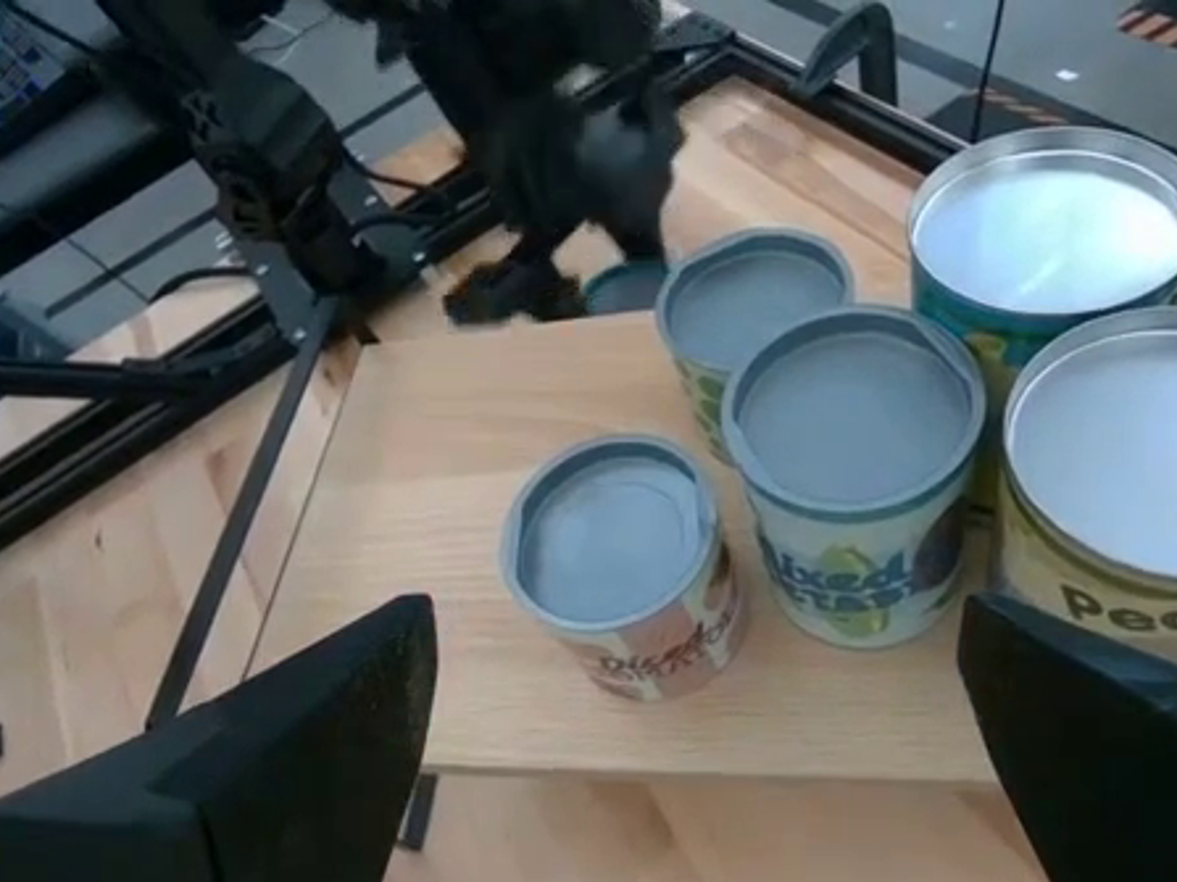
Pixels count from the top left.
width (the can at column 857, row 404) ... 0.055 m
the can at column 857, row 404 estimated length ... 0.099 m
